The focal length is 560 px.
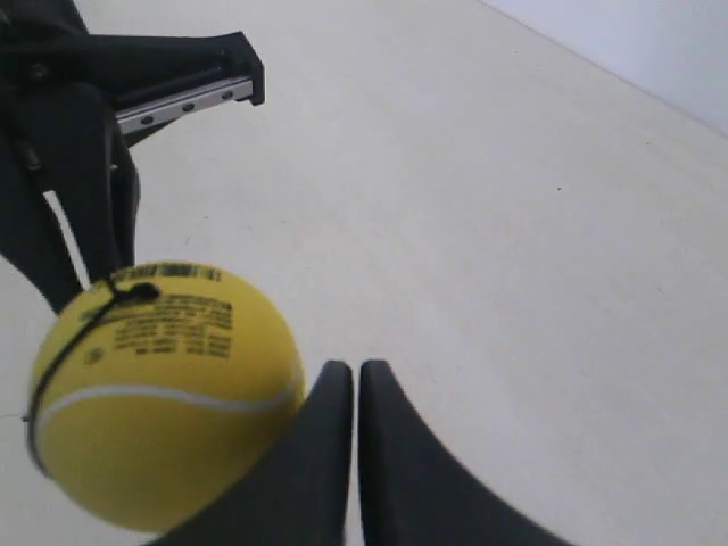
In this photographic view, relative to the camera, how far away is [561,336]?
0.976 ft

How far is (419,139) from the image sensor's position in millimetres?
439

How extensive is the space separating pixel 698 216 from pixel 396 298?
7.85 inches

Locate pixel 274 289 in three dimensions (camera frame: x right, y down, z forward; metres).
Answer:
(-0.053, 0.024, 0.337)

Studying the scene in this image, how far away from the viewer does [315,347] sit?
30.4 cm

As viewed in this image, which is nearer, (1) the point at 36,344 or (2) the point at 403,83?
(1) the point at 36,344

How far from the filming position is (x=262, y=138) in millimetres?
456

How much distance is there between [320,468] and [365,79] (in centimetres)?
47.8

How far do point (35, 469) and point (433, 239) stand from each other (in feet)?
0.804

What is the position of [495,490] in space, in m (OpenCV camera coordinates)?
(0.057, 0.104, 0.243)

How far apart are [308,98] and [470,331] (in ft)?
0.932

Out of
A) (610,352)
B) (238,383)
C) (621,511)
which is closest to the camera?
(238,383)

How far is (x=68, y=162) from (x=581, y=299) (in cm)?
26.1

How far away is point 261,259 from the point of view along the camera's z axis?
1.168 ft

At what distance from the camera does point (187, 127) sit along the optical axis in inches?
18.69

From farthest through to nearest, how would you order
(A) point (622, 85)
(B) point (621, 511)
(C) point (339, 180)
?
(A) point (622, 85), (C) point (339, 180), (B) point (621, 511)

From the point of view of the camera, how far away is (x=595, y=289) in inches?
12.54

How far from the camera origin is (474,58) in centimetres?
52.7

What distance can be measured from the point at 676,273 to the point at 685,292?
0.048ft

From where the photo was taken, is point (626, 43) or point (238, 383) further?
point (626, 43)

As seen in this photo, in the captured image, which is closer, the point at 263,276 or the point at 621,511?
the point at 621,511

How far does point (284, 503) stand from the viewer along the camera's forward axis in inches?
2.63

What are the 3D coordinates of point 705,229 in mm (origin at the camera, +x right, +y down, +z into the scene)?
(210, -13, 346)
